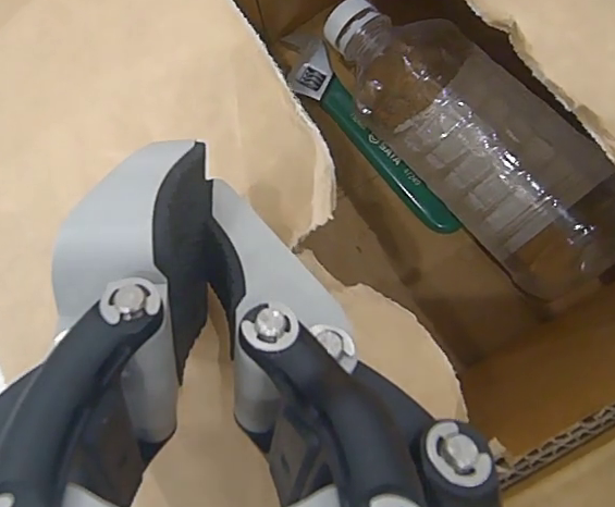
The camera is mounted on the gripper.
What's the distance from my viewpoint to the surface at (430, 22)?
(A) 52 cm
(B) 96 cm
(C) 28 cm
C
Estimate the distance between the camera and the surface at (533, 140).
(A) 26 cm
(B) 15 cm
A
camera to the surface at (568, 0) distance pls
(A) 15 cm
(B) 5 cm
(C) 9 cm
A
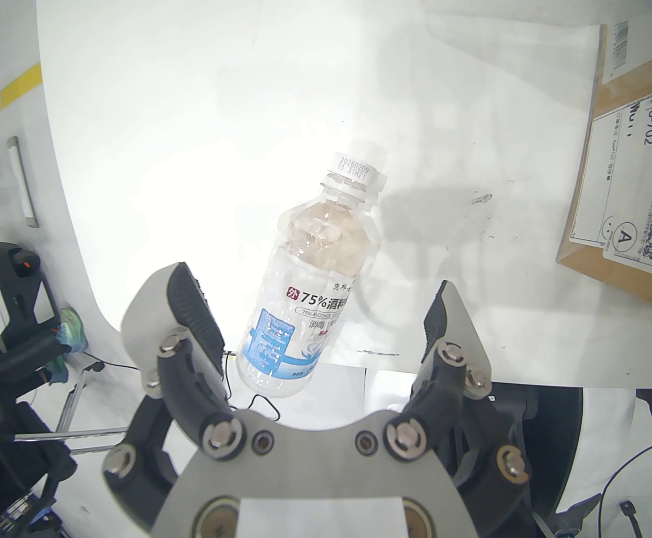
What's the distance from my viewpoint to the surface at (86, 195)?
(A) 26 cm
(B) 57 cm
A
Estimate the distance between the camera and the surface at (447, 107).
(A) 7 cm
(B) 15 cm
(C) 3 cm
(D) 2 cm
B
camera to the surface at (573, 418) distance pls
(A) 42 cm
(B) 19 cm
A
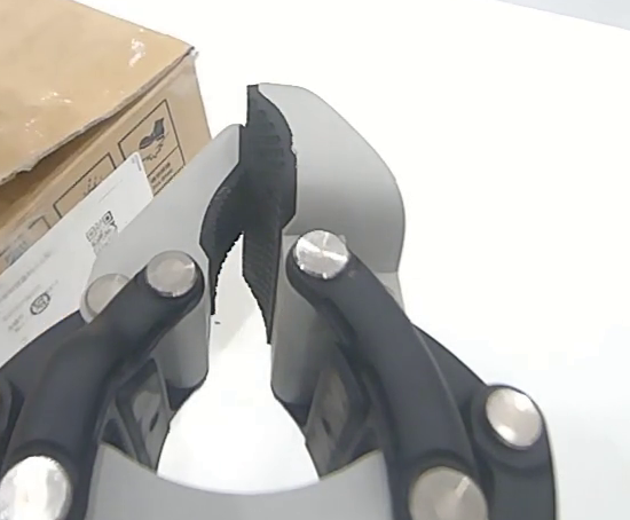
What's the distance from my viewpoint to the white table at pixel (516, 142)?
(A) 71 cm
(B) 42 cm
B
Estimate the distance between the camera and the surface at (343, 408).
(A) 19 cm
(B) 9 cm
B
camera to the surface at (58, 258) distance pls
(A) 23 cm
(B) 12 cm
A
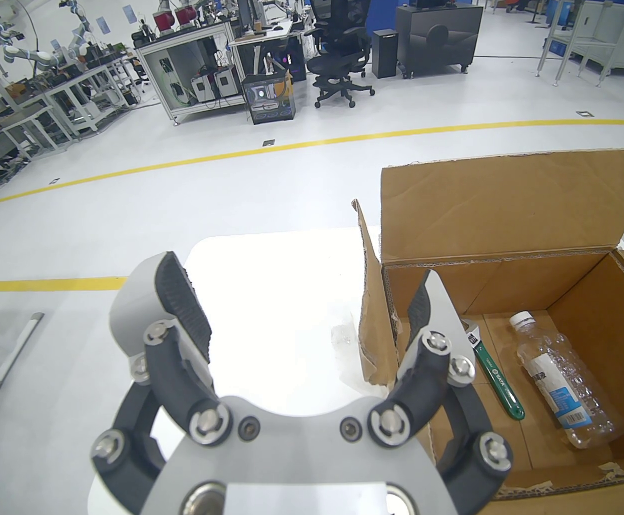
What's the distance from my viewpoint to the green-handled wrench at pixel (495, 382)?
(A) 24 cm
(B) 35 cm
B
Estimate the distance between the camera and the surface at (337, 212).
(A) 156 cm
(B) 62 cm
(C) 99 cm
A
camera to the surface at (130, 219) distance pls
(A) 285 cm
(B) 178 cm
B
